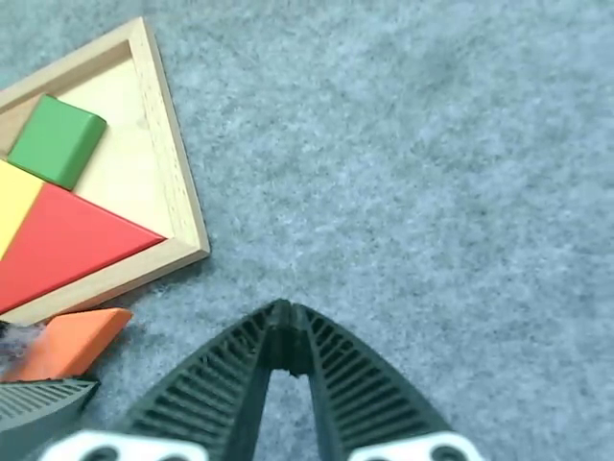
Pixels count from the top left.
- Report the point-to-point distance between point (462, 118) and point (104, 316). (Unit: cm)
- about 14.8 centimetres
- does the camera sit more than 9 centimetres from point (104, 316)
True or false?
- true
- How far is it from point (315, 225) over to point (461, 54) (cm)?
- about 8.5 centimetres
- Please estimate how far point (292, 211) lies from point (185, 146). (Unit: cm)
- about 5.9 centimetres
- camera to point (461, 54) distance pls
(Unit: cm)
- about 16.4 centimetres
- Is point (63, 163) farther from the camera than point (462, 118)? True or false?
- true
